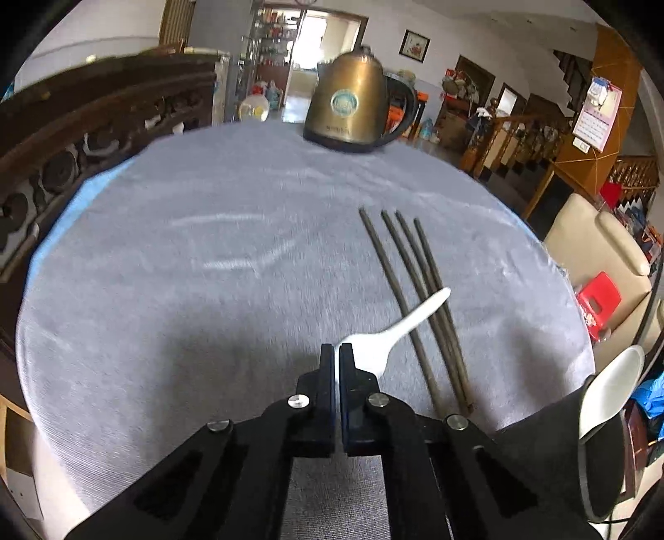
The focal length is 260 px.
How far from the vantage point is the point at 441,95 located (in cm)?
345.3

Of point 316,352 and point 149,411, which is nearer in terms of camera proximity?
point 149,411

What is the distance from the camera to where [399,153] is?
0.54m

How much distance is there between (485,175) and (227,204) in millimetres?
3415

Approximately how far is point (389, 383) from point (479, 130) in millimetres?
3365

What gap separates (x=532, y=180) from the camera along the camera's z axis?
2.21 m

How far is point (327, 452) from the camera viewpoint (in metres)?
0.07

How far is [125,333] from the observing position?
5.16 inches

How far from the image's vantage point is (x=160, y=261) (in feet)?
0.59

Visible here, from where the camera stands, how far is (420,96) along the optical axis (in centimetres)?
295.2

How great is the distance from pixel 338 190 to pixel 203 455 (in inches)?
12.51

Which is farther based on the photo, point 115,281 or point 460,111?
point 460,111

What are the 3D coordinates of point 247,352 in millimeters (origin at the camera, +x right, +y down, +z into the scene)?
(-52, 43, 151)

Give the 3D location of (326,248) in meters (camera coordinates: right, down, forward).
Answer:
(-0.004, -0.033, 0.233)

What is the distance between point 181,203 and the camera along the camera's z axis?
0.776 ft

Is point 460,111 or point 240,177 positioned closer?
point 240,177

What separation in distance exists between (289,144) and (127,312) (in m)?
0.40

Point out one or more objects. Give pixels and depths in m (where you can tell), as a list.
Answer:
- white plastic spoon [409,322]: 0.190 m
- round table [166,258]: 0.183 m
- cream armchair [598,249]
- brass-coloured electric kettle [353,104]: 0.376 m
